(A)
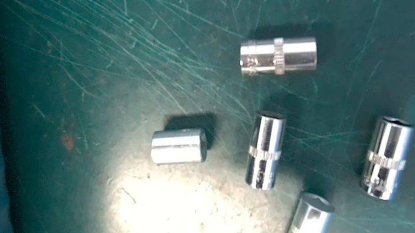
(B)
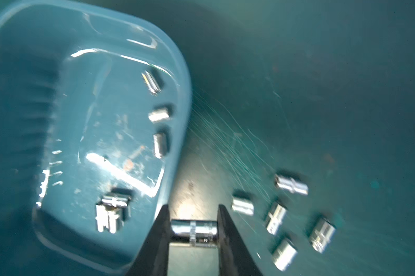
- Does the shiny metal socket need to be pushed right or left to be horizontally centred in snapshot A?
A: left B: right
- A
